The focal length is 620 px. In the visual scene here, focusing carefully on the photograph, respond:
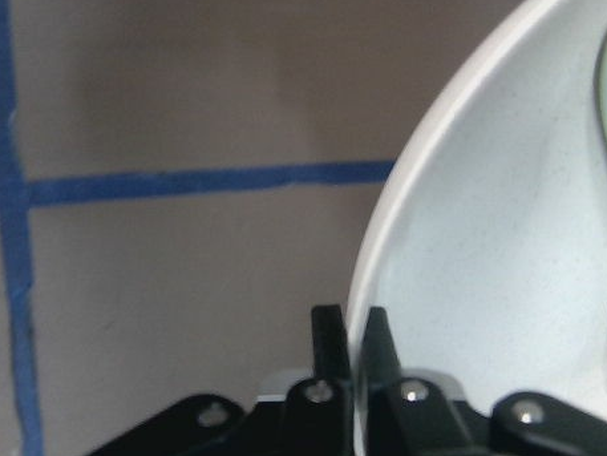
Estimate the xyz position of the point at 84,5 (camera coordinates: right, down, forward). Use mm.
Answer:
(-70, -71, 195)

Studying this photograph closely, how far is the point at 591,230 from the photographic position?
0.576 feet

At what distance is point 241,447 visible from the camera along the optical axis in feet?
0.342

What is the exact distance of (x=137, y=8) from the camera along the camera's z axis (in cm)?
20.1

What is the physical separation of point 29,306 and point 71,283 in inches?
0.68

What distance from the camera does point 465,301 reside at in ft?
0.561

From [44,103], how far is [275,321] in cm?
13.2

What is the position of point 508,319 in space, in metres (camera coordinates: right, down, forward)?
(0.059, 0.026, 0.181)

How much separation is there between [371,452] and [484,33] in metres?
0.181

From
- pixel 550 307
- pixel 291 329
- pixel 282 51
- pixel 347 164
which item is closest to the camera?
pixel 550 307

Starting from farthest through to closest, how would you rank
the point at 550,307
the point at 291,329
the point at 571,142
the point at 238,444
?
the point at 291,329, the point at 550,307, the point at 571,142, the point at 238,444

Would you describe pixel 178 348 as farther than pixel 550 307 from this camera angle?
Yes

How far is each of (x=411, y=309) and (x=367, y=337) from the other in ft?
0.086

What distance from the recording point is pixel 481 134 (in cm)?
14.2

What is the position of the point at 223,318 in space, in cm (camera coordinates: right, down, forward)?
(-3.4, 3.8, 26.8)

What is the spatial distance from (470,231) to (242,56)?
0.108 metres

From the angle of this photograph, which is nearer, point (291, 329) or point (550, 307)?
point (550, 307)

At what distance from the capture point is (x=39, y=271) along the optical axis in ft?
0.761

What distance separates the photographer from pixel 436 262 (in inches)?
6.27

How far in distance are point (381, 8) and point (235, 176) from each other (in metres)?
0.084

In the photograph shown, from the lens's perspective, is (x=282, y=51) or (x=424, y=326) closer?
(x=424, y=326)

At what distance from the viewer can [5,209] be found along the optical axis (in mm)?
217

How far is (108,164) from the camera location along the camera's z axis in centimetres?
22.2
